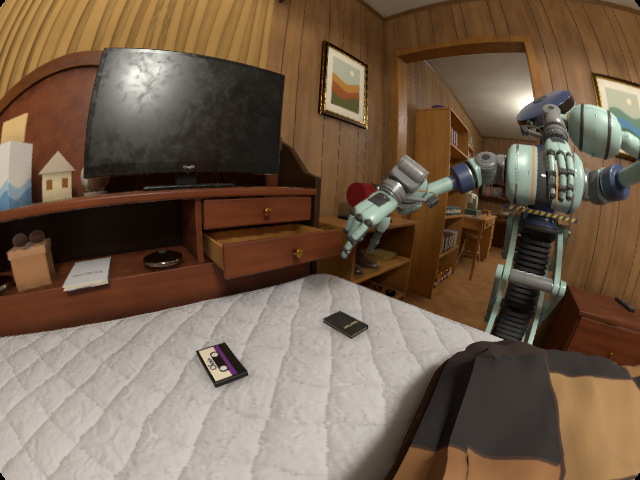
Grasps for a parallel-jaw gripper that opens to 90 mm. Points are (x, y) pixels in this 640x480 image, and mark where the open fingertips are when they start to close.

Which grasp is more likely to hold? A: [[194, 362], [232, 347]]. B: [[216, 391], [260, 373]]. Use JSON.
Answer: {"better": "A", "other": "slips"}

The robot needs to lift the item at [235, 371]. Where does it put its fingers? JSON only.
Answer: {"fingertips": [[199, 371], [241, 357]]}

